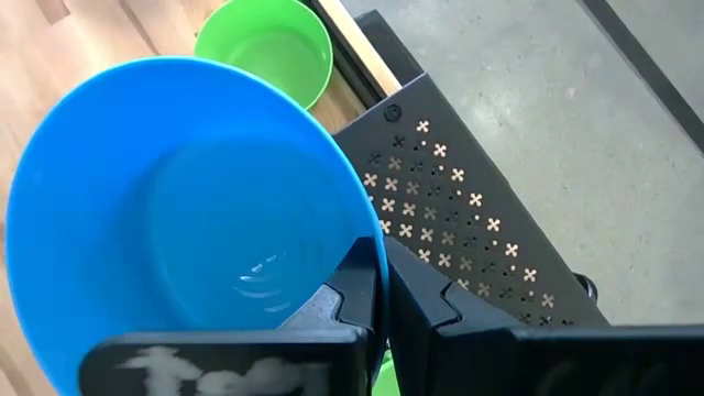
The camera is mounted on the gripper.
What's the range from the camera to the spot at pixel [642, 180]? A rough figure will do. 49 inches
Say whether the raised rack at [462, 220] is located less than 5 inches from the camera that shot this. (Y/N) N
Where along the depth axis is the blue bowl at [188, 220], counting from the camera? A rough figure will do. 6 inches
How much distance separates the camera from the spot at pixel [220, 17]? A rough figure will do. 12 inches
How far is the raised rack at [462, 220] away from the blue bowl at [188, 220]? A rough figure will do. 5 inches
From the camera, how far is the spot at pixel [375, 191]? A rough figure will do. 7 inches
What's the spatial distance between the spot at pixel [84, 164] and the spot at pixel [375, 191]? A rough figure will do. 5 inches
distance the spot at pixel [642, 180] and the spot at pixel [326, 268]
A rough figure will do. 60 inches
